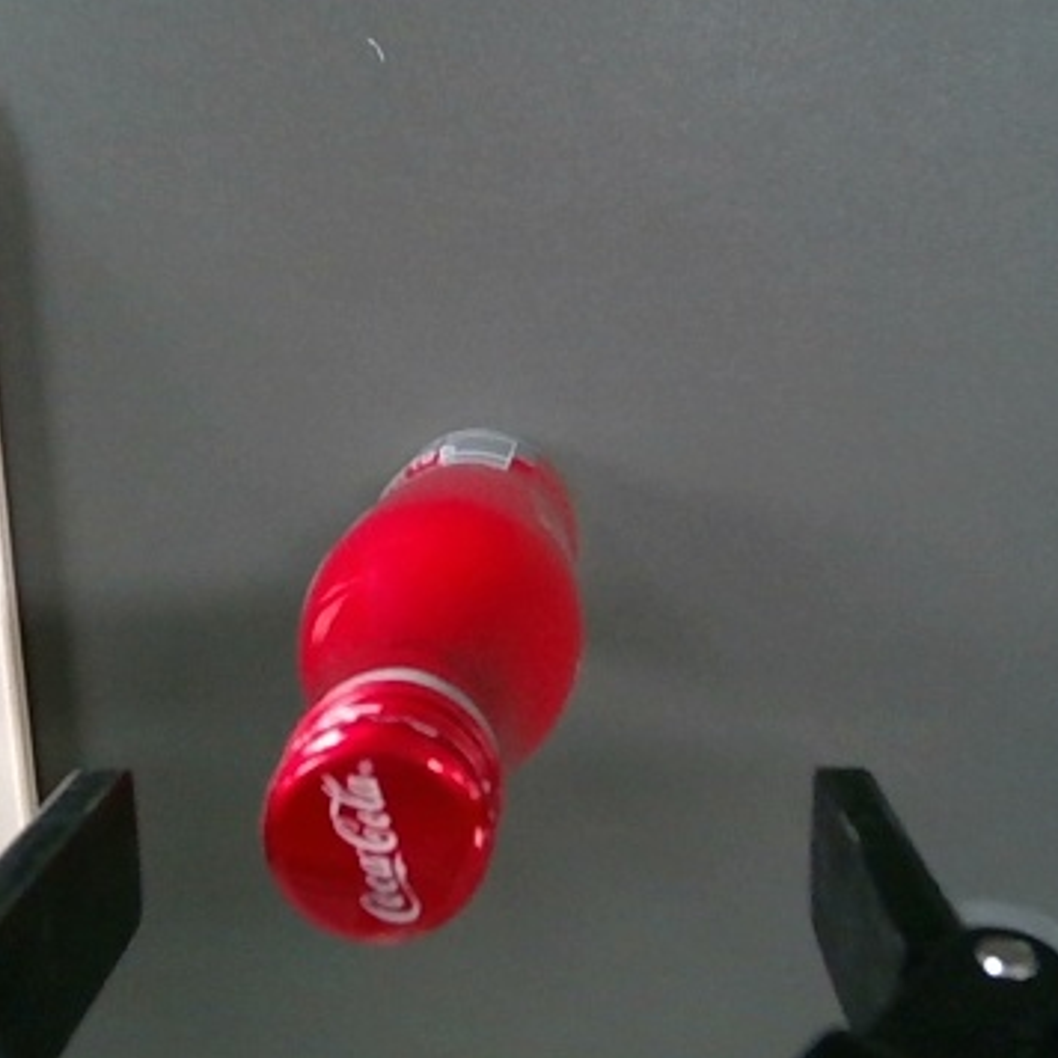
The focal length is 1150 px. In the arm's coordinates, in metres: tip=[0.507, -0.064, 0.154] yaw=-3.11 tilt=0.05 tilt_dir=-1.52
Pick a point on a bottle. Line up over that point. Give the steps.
Bottle: at (435, 667)
Spot straight below the gripper: (462, 789)
Offset right in the image ≈ -0.004 m
Offset up in the image ≈ 0.015 m
Image right, in the arm's axes = (cos(yaw), sin(yaw)) = (cos(-3.11), sin(-3.11)) = (-1.000, -0.032)
Image up, in the arm's axes = (-sin(yaw), cos(yaw)) = (0.032, -1.000)
Move = offset right × image right + offset up × image up = -0.004 × (-1.000, -0.032) + 0.015 × (0.032, -1.000) = (0.004, -0.015) m
Goal = tip + move = (0.507, -0.064) + (0.004, -0.015) = (0.511, -0.079) m
Distance to move = √(0.004² + (-0.015)²) = 0.016 m
Lined up already (within 0.02 m)? 0.016 < 0.02, so yes
